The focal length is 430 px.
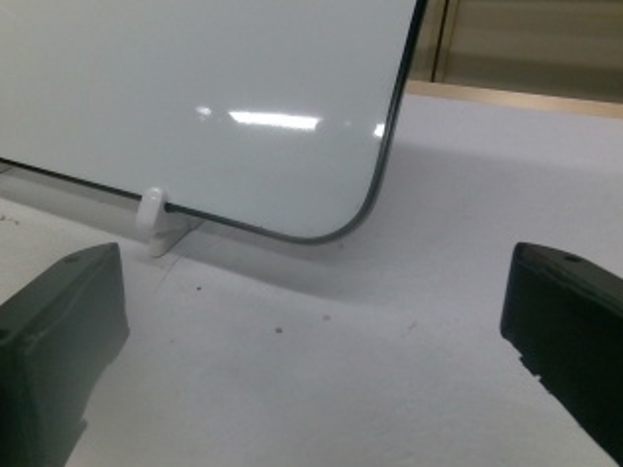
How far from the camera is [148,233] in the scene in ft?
0.678

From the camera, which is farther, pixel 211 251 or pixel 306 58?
pixel 211 251

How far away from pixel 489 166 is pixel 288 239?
16.7cm

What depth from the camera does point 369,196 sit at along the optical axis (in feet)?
0.601

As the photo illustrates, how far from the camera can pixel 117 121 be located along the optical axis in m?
0.219

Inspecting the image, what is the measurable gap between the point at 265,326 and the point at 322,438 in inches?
2.11

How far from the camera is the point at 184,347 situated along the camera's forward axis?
0.174 metres

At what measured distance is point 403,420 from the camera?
0.153 meters

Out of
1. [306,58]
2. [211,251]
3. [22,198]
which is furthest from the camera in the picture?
[22,198]

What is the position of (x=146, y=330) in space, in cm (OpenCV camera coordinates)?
(-7.2, 4.2, 18.1)

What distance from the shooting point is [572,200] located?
0.262 metres

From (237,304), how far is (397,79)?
0.393ft

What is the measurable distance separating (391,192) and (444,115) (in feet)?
0.407

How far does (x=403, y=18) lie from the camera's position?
0.183 meters

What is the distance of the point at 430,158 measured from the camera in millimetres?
300

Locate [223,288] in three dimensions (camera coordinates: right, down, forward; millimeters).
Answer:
(-42, 26, 202)

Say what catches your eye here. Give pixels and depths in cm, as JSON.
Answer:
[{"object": "clip", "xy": [152, 217], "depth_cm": 20.4}]

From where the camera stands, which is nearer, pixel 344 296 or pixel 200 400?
pixel 200 400
